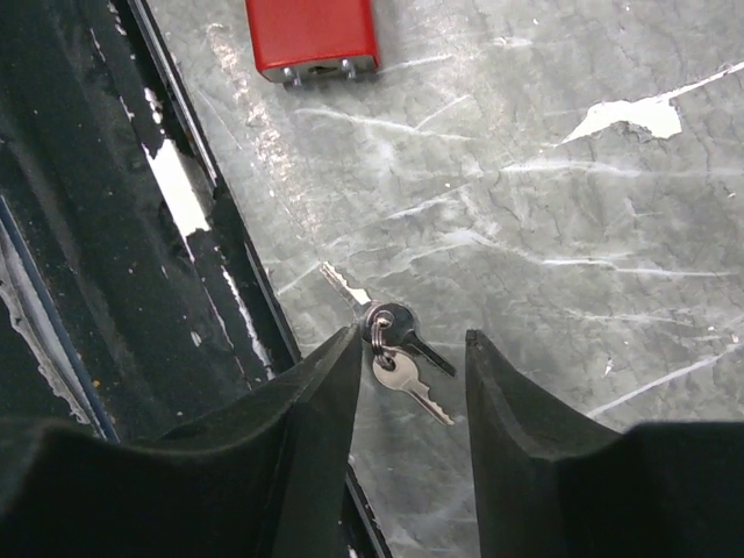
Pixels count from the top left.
Side of the gripper the red padlock is on (as seen in the image): left
the on-screen vertical direction for getting the red padlock to the key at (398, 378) is down
